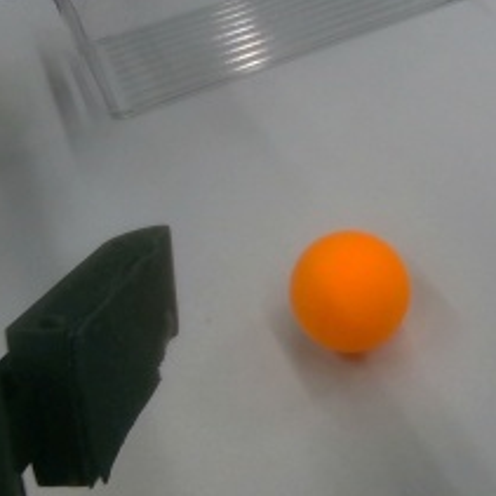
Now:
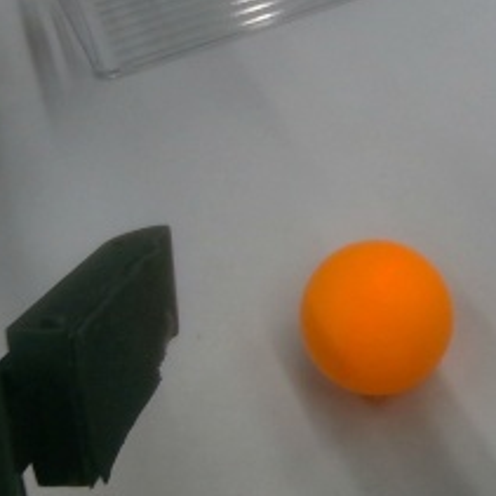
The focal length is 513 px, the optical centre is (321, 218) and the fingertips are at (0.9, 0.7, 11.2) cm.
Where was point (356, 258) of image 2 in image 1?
[333, 245]
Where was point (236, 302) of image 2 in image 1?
[234, 292]
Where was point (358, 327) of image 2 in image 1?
[335, 297]
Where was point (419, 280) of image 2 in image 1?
[383, 263]
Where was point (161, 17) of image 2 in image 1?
[166, 66]
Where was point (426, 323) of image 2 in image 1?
[390, 297]
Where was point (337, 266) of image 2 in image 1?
[318, 252]
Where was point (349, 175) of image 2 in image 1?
[330, 186]
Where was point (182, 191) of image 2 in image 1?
[186, 204]
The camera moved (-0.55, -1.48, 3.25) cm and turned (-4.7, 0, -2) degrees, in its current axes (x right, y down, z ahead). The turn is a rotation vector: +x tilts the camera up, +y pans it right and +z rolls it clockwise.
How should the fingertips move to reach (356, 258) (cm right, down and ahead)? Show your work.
Match in image 1: (333, 245)
Lens distortion: small
Corrected for the turn = (333, 245) rotated by (4.7, 0, 2) degrees = (333, 203)
Parallax in y = 203 − 258 = -55 px
Pixels from centre = 203 − 218 = -15 px
Depth = (focal length × move down − pixels from centre × move ahead) ÷ parallax = (513 × (-1.48) − (-15) × 3.25) ÷ (-55) = (-759.24 − (-48.75)) ÷ (-55) = -710.49 ÷ (-55) = 12.9 cm
Right of the camera = (x − centre x) × depth ÷ focal length = (356 − 321) × 12.9 ÷ 513 = 0.9 cm
Down from the camera = (y − centre y) × depth ÷ focal length = (258 − 218) × 12.9 ÷ 513 = 1.0 cm
From the fingertips = (right, down, depth) − fingertips = (0.9, 1.0, 12.9) − (0.9, 0.7, 11.2) = (0.0, 0.3, 1.7) cm
Between the fingers? maybe
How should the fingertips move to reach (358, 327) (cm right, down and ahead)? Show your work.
Match in image 1: (335, 297)
Lens distortion: small
Corrected for the turn = (335, 297) rotated by (4.7, 0, 2) degrees = (333, 255)
Parallax in y = 255 − 327 = -72 px
Pixels from centre = 255 − 218 = 37 px
Depth = (focal length × move down − pixels from centre × move ahead) ÷ parallax = (513 × (-1.48) − 37 × 3.25) ÷ (-72) = (-759.24 − 120.25) ÷ (-72) = -879.49 ÷ (-72) = 12.2 cm
Right of the camera = (x − centre x) × depth ÷ focal length = (358 − 321) × 12.2 ÷ 513 = 0.9 cm
Down from the camera = (y − centre y) × depth ÷ focal length = (327 − 218) × 12.2 ÷ 513 = 2.6 cm
From the fingertips = (right, down, depth) − fingertips = (0.9, 2.6, 12.2) − (0.9, 0.7, 11.2) = (0.0, 1.9, 1.0) cm
Between the fingers? no
